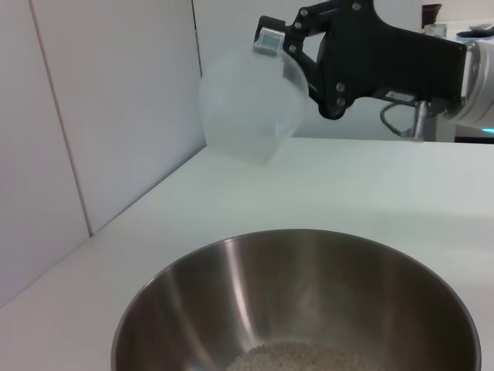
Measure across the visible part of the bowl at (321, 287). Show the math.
Actual size ≈ 21.8 cm
Edge pixels: (133, 300), (460, 300)
Apparent size = 460 - 133 = 327 px
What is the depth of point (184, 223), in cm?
61.7
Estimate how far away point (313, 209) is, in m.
0.618
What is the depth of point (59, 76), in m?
0.537
